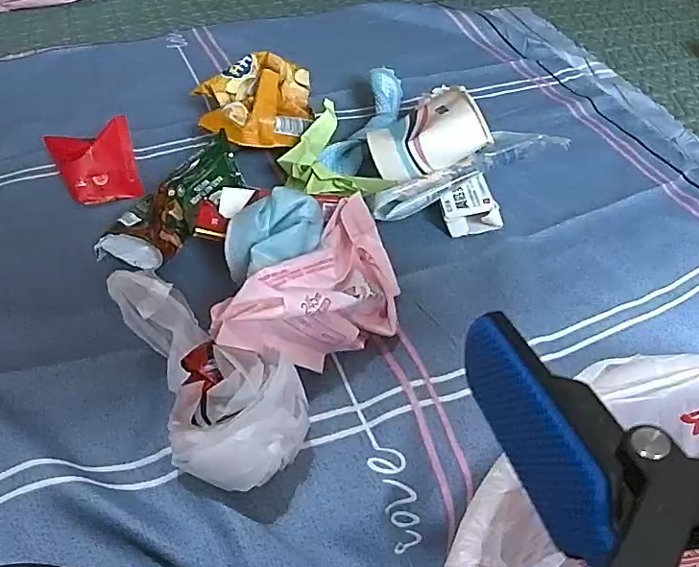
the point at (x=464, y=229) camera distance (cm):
44.1
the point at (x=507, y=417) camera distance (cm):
10.3
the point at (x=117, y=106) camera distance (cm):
55.1
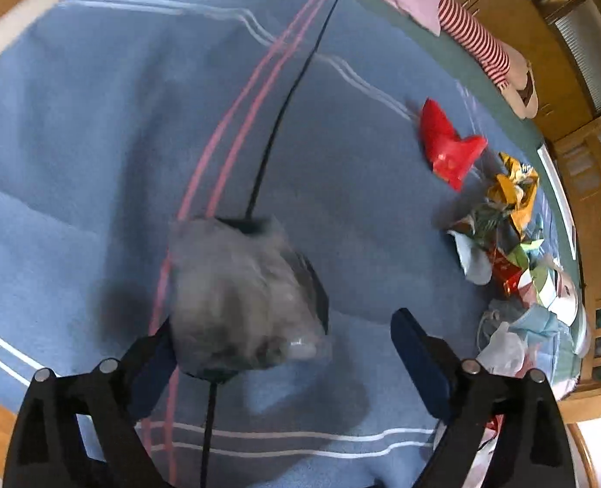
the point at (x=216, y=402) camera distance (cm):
11.5
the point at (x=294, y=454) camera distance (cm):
12.3
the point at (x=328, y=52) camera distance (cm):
23.1
